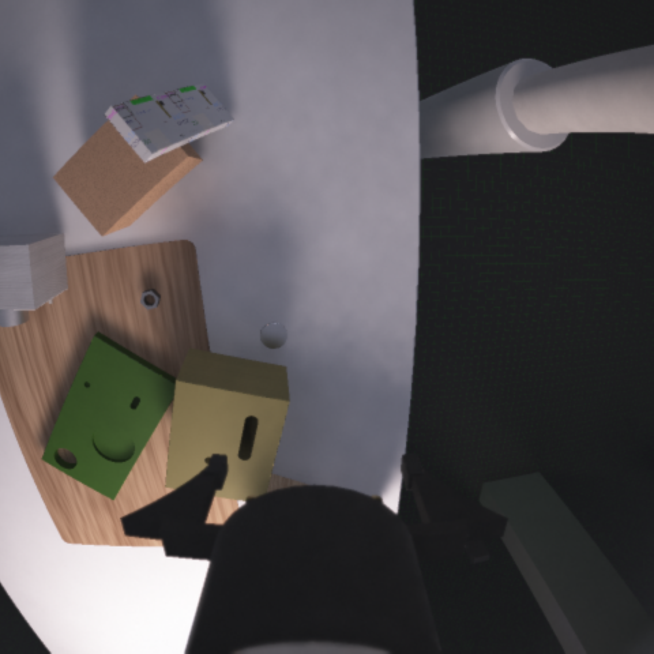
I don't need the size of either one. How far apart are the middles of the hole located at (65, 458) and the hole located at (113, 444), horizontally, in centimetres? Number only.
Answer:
6.8
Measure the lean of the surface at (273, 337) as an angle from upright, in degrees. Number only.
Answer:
90
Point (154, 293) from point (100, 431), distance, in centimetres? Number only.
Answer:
16.5
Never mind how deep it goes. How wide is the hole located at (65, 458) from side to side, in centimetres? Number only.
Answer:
2.9
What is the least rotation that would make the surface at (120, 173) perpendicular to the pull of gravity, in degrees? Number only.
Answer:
0
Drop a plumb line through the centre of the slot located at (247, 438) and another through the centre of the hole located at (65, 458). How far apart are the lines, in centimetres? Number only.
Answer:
22.1
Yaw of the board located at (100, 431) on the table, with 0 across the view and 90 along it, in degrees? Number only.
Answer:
55
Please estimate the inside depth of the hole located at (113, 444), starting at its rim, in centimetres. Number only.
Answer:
0.5
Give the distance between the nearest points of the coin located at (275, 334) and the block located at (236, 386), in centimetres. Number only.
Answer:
1.5
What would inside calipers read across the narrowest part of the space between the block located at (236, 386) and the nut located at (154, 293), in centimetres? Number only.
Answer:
5.0
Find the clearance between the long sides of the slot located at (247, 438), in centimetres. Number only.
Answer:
1.1
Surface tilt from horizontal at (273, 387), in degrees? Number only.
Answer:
90
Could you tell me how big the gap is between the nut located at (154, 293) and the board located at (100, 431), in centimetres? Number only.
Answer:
4.9
